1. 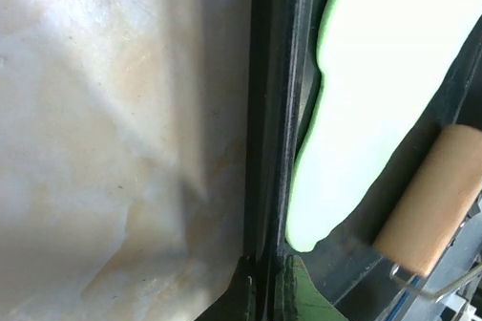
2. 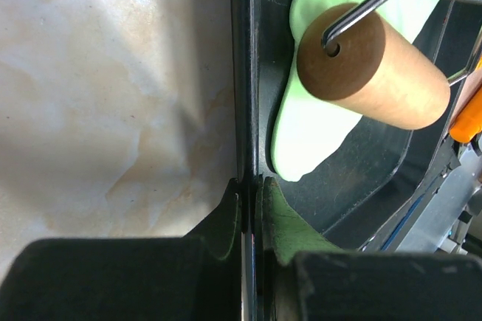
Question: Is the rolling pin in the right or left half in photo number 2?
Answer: Right

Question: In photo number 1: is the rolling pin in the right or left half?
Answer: Right

